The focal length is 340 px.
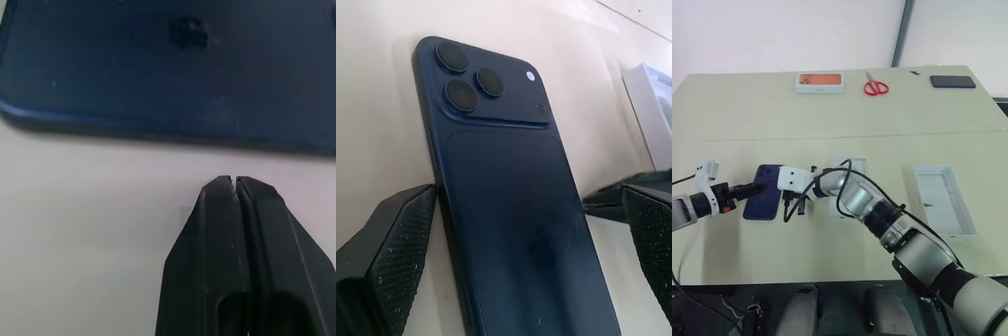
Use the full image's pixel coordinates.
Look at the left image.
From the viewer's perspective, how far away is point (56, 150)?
113 millimetres

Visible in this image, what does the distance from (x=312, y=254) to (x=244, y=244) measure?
0.01 metres

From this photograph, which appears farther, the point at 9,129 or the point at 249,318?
the point at 9,129

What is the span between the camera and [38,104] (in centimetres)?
10.9

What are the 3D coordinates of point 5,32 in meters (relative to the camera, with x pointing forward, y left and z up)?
(0.116, 0.053, 0.044)

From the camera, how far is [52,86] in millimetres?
112

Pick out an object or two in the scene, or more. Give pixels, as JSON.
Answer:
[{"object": "phone", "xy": [216, 87]}]

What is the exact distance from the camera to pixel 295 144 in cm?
12.0

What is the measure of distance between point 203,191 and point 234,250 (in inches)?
0.76

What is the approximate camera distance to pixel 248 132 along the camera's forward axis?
0.12 m

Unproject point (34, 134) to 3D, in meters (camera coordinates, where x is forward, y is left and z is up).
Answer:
(0.114, 0.042, 0.011)

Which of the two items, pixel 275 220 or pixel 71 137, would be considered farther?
pixel 71 137

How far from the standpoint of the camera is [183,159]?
11.5 centimetres

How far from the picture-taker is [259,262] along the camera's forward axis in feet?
0.20

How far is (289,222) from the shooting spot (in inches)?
2.64

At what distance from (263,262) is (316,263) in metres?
0.01
